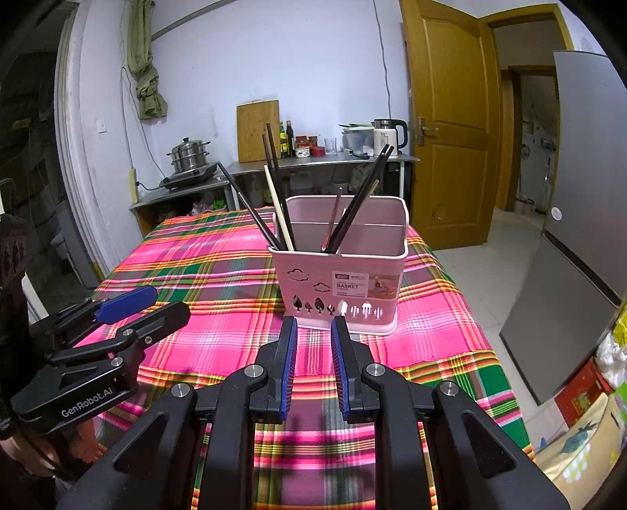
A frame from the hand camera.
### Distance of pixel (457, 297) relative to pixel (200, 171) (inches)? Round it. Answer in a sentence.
That's roughly 55 inches.

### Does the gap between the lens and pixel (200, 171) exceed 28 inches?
Yes.

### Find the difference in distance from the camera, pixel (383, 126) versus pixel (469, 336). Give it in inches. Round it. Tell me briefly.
Roughly 37 inches farther from the camera.

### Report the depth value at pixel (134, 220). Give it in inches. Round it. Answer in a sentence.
That's 50 inches.

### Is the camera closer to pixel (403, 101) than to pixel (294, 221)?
No.

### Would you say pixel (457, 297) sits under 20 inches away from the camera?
Yes.

